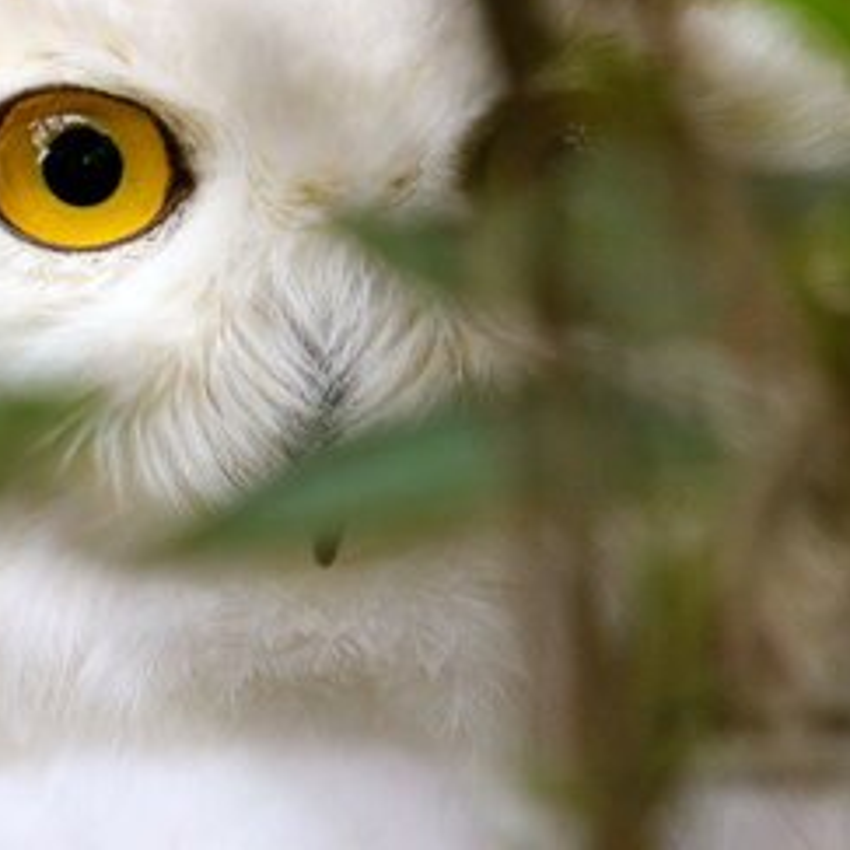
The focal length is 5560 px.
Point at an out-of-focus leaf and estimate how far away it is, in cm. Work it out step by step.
Location: (449, 473)
Edges: (190, 536), (701, 431)
Size in the image = sqrt((701 - 190)^2 + (536 - 431)^2) = 522 px
True size: about 5.0 cm
Depth = focal length * true size / size in the image = 5560 * 5.0 / 522 = 53.3 cm
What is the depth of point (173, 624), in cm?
79.0
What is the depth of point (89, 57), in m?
0.780
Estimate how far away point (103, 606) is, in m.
0.794
